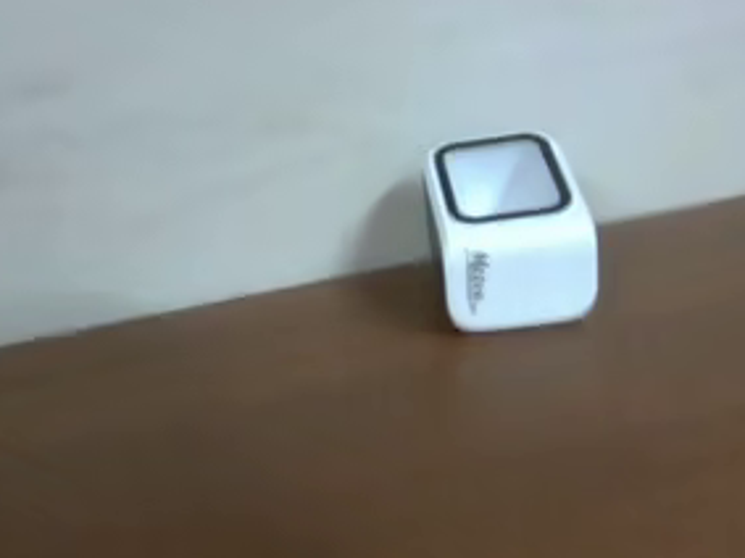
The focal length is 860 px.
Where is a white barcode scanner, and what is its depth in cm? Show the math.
Position in the image: (504, 201)
Opposite edges: (438, 244), (591, 218)
Apparent span = sqrt((591 - 438)^2 + (244 - 218)^2) = 155 px
Real span ≈ 8.8 cm
Depth = focal length * real span / apparent span = 860 * 8.8 / 155 = 48.8 cm
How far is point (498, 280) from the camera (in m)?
0.507
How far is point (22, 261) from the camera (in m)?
0.605
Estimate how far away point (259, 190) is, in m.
0.602
